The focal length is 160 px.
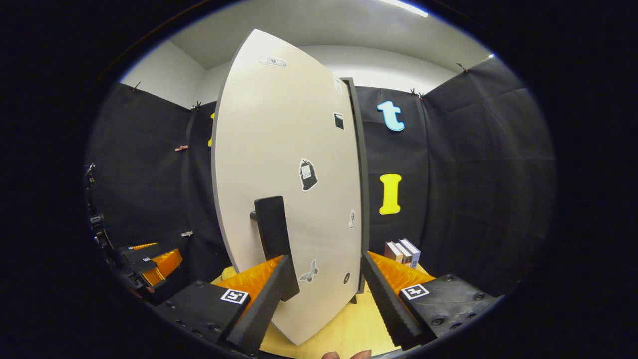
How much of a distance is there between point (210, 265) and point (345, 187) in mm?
662

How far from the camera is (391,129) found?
1.576ft

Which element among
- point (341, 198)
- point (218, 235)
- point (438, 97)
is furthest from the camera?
point (218, 235)

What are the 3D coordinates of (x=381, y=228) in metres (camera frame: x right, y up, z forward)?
(0.208, -0.173, 0.492)

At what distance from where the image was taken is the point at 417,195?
1.587 ft

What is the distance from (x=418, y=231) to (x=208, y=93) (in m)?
1.26

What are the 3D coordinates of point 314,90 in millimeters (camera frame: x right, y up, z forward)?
(-6, 112, 145)

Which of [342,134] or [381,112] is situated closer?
[342,134]

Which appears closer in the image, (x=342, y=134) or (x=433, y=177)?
(x=342, y=134)

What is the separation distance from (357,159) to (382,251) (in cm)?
46.1

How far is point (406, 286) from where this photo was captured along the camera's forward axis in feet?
0.21

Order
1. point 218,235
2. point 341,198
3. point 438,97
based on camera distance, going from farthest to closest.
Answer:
point 218,235
point 438,97
point 341,198

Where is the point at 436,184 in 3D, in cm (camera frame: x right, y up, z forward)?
(39.5, -0.4, 43.9)

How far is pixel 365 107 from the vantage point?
482 mm

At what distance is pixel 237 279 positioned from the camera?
77mm

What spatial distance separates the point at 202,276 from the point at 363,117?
3.135ft

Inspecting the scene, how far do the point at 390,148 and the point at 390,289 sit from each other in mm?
502

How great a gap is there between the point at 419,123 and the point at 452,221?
1.347ft

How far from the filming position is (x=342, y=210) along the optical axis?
0.578 ft

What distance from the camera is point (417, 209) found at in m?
0.48

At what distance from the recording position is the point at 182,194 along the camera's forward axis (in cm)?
41.3

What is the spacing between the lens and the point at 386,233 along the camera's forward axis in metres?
0.49
